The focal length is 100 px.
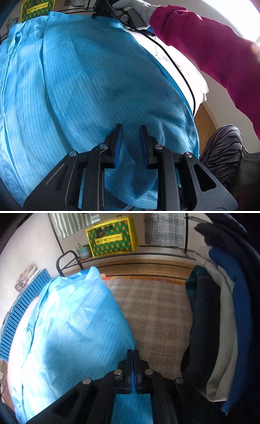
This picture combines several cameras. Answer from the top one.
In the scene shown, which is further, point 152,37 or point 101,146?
point 152,37

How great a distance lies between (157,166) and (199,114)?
1043 mm

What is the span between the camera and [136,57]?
0.172m

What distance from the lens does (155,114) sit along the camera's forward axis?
13.2 centimetres

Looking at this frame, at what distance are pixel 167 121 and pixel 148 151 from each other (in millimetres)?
71

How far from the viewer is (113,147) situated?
0.251 feet

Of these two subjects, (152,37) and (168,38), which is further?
(152,37)

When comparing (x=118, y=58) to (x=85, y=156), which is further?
(x=118, y=58)

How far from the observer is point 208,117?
882 millimetres

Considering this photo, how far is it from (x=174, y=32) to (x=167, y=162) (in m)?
0.216

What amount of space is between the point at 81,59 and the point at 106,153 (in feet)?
0.483

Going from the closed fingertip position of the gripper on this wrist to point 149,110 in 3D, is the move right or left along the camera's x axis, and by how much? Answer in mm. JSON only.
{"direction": "right", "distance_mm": 26}

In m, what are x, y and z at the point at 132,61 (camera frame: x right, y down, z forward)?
(0.004, -0.073, 0.167)

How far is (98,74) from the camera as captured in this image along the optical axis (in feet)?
0.458

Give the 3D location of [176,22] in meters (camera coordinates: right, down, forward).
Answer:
(0.091, -0.156, 0.134)

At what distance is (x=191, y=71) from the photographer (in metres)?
0.357

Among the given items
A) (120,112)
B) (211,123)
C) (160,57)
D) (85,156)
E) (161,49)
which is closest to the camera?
(85,156)

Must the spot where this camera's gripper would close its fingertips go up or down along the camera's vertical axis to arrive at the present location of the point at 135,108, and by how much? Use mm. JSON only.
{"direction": "up", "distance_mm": 27}

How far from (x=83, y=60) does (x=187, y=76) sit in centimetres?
32.3

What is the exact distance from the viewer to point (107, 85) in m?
0.136

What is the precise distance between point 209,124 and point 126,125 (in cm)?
115.5

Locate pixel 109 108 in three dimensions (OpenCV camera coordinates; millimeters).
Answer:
(-26, 7, 124)

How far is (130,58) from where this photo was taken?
170 mm

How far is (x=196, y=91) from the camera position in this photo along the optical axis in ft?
0.926

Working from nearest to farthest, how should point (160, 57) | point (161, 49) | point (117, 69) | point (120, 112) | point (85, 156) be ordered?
1. point (85, 156)
2. point (120, 112)
3. point (117, 69)
4. point (160, 57)
5. point (161, 49)

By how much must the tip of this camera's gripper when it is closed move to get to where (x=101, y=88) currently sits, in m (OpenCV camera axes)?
(-0.039, -0.054, 0.002)

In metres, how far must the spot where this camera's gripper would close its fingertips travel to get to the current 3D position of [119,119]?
0.022
